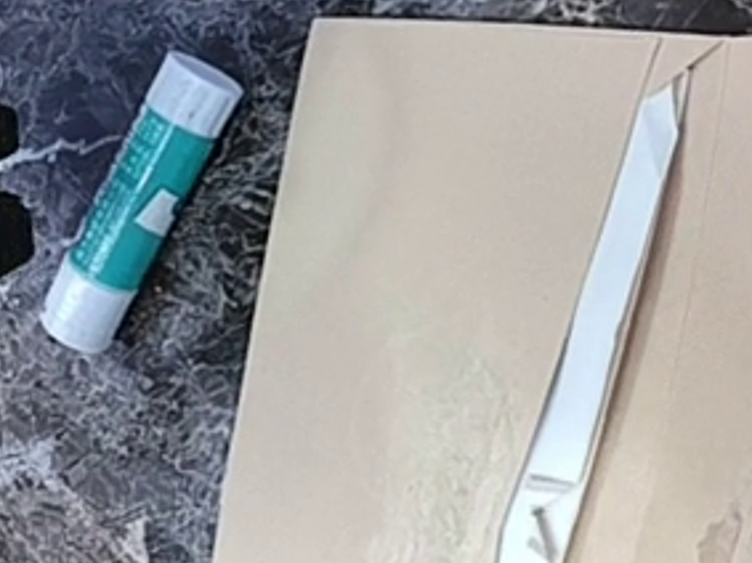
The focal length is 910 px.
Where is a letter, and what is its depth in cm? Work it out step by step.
Position in the image: (604, 333)
Endpoints: (535, 431), (597, 449)
Span in pixels = sqrt((597 - 535)^2 + (449 - 431)^2) = 65 px
Real span ≈ 1.3 cm
Distance = focal length * real span / span in pixels = 910 * 1.3 / 65 = 18.2 cm
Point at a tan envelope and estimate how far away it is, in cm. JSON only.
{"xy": [431, 412], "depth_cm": 20.0}
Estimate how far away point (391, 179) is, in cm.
21.7
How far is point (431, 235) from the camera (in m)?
0.209
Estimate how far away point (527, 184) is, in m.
0.198
